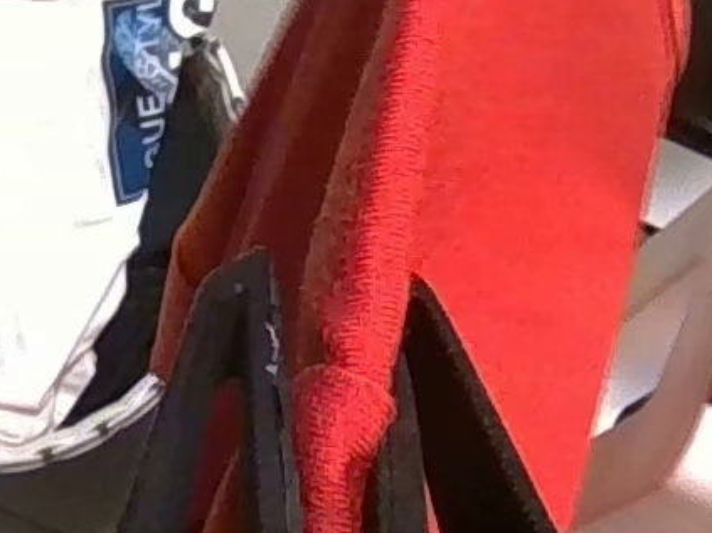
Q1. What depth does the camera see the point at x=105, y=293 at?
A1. It's 0.727m away.

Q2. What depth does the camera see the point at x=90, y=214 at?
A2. It's 0.727m away.

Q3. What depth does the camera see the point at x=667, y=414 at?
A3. It's 0.352m away.

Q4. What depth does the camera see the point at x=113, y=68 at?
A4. It's 0.713m away.

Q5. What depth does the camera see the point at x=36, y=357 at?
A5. It's 0.705m away.

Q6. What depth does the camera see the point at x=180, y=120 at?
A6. It's 0.744m away.

